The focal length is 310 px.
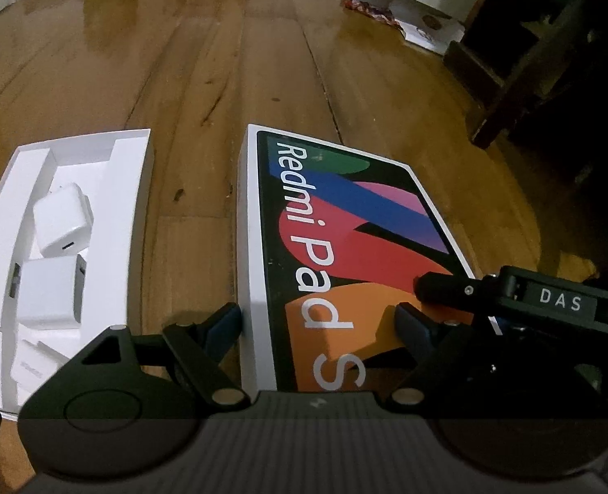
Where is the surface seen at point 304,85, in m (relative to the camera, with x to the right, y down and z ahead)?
(-0.002, -0.243, 0.413)

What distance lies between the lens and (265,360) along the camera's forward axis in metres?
0.121

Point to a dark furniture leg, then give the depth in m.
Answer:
(502, 101), 0.374 m

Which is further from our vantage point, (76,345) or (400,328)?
(76,345)

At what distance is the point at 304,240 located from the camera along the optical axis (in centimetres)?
16.9

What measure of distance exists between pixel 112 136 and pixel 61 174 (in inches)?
2.95

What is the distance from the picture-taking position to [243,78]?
389 millimetres

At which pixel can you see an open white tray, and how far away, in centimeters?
(129, 154), 23.1 centimeters

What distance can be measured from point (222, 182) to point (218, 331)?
0.632ft

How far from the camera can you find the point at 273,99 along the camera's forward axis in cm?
37.3

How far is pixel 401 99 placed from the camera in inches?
18.51

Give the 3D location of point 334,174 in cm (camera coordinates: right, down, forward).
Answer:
(2.2, -5.3, 21.5)

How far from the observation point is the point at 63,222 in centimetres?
18.8

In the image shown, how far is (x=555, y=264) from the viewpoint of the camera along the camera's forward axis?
0.349m

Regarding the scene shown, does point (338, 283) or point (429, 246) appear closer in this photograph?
point (338, 283)

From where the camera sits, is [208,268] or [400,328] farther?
[208,268]

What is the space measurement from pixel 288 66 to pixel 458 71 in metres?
0.500

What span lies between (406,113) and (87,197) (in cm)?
46.1

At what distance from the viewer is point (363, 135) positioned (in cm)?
37.5
